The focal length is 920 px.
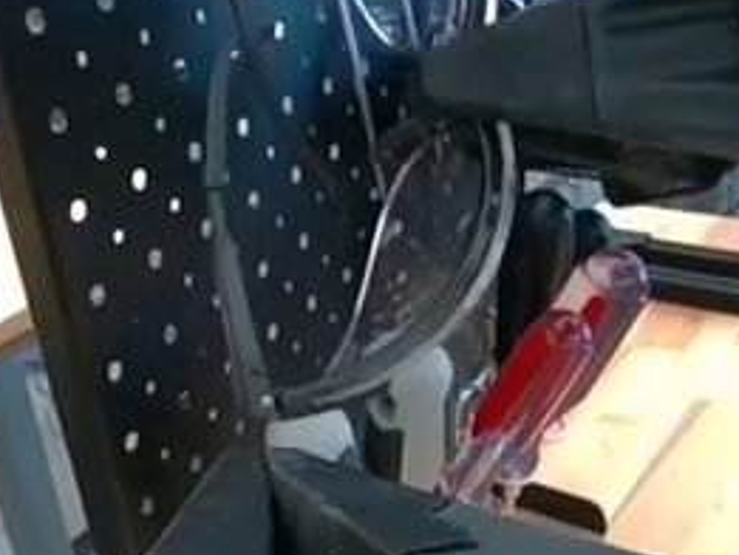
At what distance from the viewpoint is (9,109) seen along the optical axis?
0.726 feet

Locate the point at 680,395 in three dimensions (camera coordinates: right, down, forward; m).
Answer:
(0.209, 0.082, 0.677)

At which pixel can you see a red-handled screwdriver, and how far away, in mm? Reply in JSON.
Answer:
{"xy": [539, 378], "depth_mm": 352}

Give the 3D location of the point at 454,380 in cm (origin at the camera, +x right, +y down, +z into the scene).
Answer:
(2.6, 3.4, 30.6)

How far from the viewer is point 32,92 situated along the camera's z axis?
224 mm

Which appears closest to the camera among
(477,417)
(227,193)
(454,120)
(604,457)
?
(454,120)

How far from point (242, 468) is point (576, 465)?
0.538 metres

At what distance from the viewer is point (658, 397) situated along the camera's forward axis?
67.5cm

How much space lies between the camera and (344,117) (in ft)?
1.133

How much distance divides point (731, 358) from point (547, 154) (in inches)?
20.57

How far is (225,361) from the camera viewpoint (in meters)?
0.303

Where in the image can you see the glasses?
(411, 225)

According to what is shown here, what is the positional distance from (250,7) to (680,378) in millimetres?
505

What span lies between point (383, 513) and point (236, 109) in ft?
0.757

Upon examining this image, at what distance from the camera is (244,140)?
0.976ft

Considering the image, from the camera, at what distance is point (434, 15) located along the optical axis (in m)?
0.363

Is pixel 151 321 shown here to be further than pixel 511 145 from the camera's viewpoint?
Yes

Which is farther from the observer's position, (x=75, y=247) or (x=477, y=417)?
(x=477, y=417)

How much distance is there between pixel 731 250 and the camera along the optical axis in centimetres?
84.3
